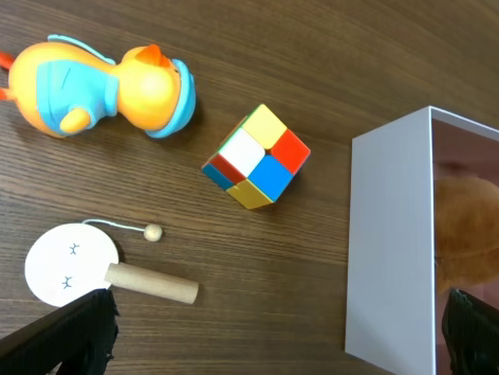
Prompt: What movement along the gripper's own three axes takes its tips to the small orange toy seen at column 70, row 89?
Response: left 115 millimeters, up 37 millimeters, forward 119 millimeters

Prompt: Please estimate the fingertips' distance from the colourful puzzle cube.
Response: 143 millimeters

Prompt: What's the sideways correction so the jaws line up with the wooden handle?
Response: left 97 millimeters

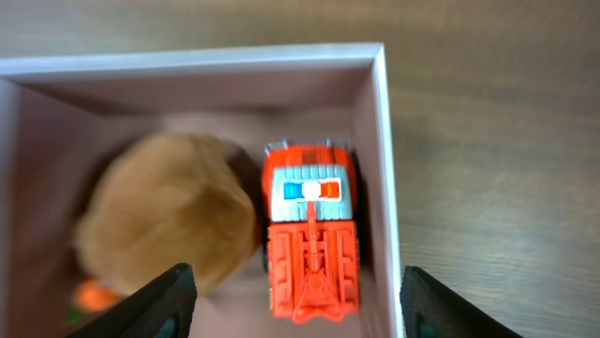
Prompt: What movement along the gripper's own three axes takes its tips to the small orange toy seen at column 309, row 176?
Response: right 6 millimeters, up 2 millimeters, forward 69 millimeters

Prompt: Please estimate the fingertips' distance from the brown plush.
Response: 73 millimeters

